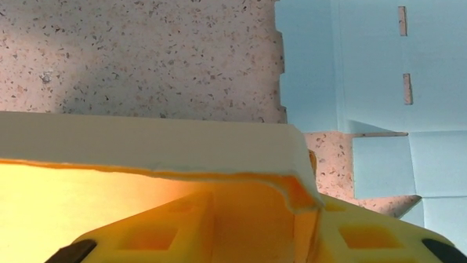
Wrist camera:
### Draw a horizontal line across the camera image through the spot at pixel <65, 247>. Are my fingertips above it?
Yes.

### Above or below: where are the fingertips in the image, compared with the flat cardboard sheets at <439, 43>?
In the image, the fingertips are below the flat cardboard sheets at <439, 43>.

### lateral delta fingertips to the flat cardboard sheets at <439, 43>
That's 12.1 cm to the right.

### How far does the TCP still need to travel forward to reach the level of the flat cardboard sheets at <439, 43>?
Looks like 12.6 cm.

